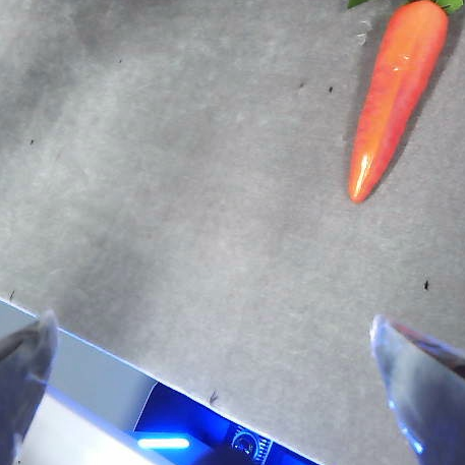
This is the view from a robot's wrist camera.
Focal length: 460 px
Give the two-axis move, ignoring depth, that centers the gripper on the carrot at (417, 27). I need it in cm. Reply in plain English. Answer: Just 13.1 cm to the right and 9.3 cm up.
How far does the arm still need to advance before the fingertips are even with the carrot at (417, 27) (cm)? Reply in plain English. Answer: Close to 21.7 cm.
